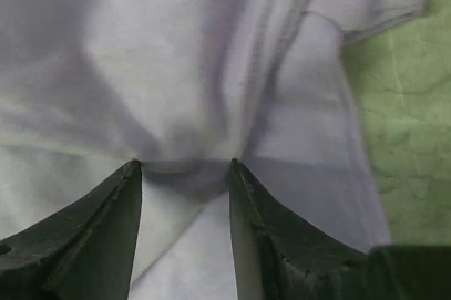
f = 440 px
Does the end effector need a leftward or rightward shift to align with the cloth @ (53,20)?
left
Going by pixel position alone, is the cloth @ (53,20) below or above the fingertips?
above
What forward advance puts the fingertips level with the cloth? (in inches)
0.8
